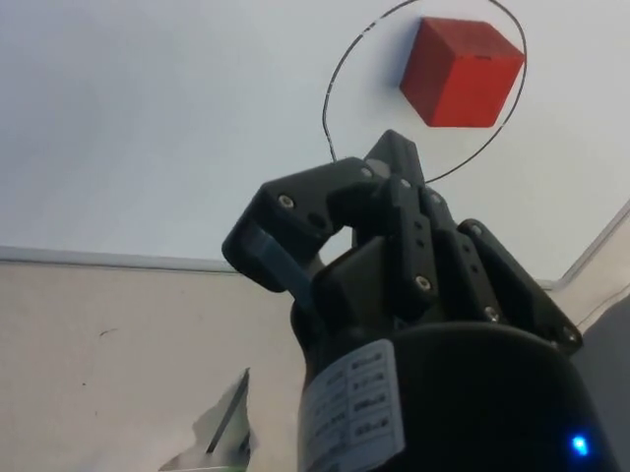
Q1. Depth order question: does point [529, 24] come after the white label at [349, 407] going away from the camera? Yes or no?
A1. yes

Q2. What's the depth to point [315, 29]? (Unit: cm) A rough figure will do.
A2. about 38 cm

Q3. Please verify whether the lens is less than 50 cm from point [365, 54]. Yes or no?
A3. yes

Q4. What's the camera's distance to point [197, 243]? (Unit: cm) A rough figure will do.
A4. about 48 cm

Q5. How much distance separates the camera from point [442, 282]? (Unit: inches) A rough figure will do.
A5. about 6 in

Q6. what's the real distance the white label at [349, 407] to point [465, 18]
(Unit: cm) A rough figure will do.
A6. about 35 cm

